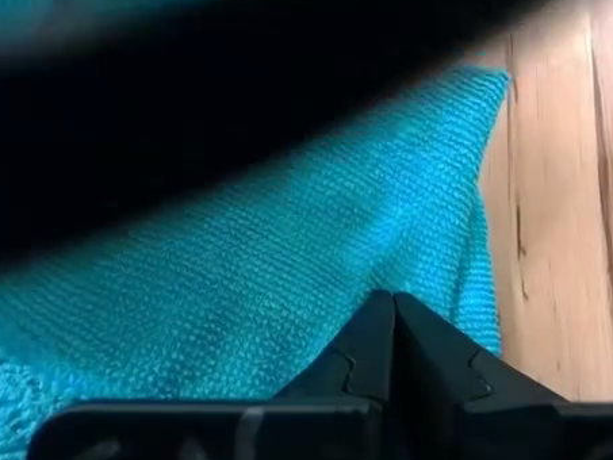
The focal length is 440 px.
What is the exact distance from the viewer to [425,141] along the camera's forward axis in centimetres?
12.9

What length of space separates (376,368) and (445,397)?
0.43 inches

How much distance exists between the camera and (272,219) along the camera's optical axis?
11.6 cm

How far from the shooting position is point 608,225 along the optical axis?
0.427 ft

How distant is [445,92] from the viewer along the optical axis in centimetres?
13.8

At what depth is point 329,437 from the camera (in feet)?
0.112

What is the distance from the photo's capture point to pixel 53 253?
10.7 centimetres

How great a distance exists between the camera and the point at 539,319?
114mm

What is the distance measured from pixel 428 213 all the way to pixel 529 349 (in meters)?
0.046

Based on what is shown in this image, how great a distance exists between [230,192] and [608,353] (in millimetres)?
114

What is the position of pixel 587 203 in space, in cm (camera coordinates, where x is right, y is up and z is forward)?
(9.1, 0.9, 13.2)

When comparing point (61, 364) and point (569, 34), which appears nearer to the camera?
point (61, 364)

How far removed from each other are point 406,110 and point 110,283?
95mm

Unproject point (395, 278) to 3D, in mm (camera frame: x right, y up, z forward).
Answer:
(23, -12, 111)

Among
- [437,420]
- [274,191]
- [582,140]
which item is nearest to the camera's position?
[437,420]

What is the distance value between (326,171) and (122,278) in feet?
0.190

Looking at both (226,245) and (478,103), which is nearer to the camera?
(226,245)

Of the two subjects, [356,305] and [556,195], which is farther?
[556,195]

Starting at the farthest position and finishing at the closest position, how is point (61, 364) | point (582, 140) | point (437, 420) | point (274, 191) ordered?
point (582, 140) > point (274, 191) > point (61, 364) > point (437, 420)

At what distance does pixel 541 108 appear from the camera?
0.470ft

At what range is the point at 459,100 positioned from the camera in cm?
13.7

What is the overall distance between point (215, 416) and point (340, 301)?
0.246 feet

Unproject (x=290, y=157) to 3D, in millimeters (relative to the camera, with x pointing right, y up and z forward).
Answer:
(-4, 20, 124)
